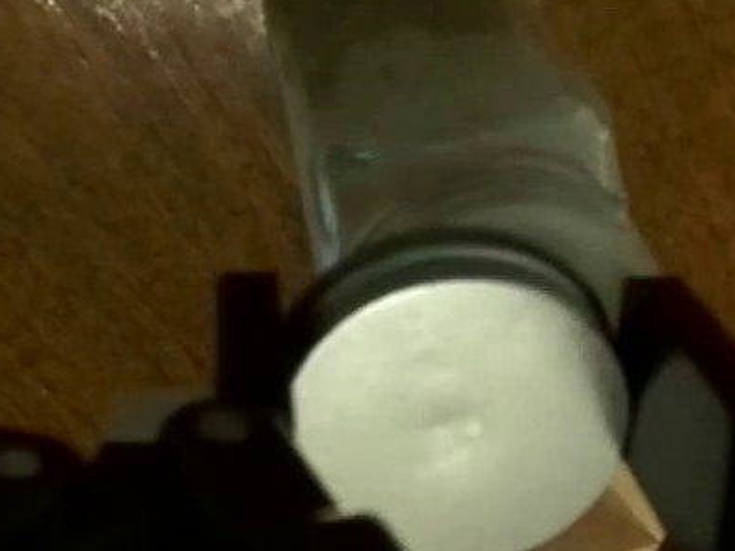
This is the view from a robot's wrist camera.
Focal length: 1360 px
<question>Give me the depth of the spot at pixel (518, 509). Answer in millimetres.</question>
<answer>Close to 165 mm.</answer>
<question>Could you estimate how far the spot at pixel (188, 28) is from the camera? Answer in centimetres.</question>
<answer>I'd say 25.6 cm.</answer>
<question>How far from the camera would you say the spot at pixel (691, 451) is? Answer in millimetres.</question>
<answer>Maybe 149 mm.</answer>
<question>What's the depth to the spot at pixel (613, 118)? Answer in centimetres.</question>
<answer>That's 28.0 cm.</answer>
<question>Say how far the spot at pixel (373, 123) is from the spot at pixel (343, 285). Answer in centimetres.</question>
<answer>The distance is about 4.1 cm.</answer>
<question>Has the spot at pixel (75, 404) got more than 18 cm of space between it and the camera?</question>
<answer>Yes</answer>
